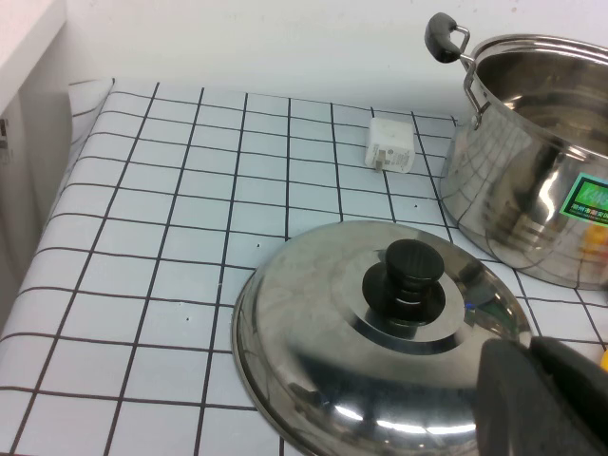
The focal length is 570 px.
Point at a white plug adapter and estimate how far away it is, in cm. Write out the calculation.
Position in the image: (391, 145)
Edge pixels: (366, 142), (414, 149)
Size in pixels = √((414 - 366)² + (149 - 142)²) = 49 px
Physical size ≈ 4.9 cm
Depth = focal length × physical size / size in pixels = 570 × 4.9 / 49 = 57.0 cm
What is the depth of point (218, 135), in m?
0.60
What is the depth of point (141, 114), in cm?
61.2
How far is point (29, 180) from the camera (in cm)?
68.5
